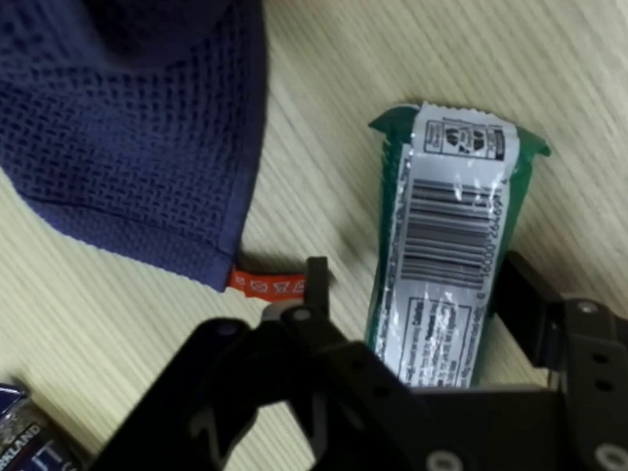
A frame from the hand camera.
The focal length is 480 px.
Prompt: How distant is the spot at <162, 19> from the green-wrapped bar seen at <445, 249> (centimeters)? A rough figure will do.
Response: They're about 10cm apart.

Prompt: Which lies at the greater depth: the orange tag seen at <264, 282> or the green-wrapped bar seen at <445, 249>?
Response: Looks like the orange tag.

Prompt: Check whether the distance from the camera to the navy towel seen at <150, 150> is below 7cm.
Response: no

Prompt: I need to know if the spot at <164, 31> is closer than 5cm to the camera.
Response: no

Prompt: Can you tell me which is farther away, the spot at <427, 74> or the spot at <168, 254>?
Response: The spot at <168, 254> is more distant.

Prompt: Camera distance of the spot at <162, 19> (centimeters)? A rough figure will do.
Response: Maybe 13cm.

Prompt: What's the distance to the spot at <547, 202> from the camera position (centimeters)? A rough figure will do.
Response: 16cm, roughly.

